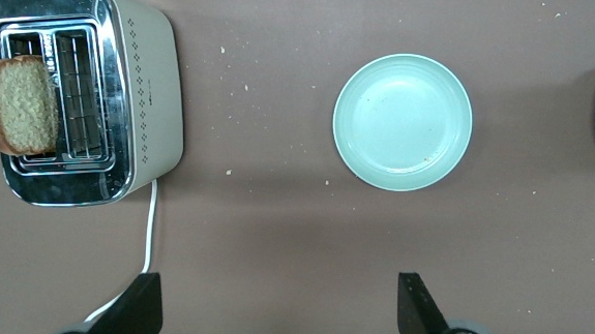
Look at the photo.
Tell me the distance from the viewpoint to the toaster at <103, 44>. (in inches)
Answer:
16.5 inches
Lateral offset, tool tip to the toaster, in inches?
Answer:
left by 8.0 inches
Relative move from jaws to the bread slice at <17, 93>, in inches?
Answer:
left by 11.4 inches, up by 3.1 inches, forward by 10.0 inches
How far should the fingers shift up or down, in the wrist frame, to be in line with the toaster, in inches?
Answer:
up by 5.1 inches
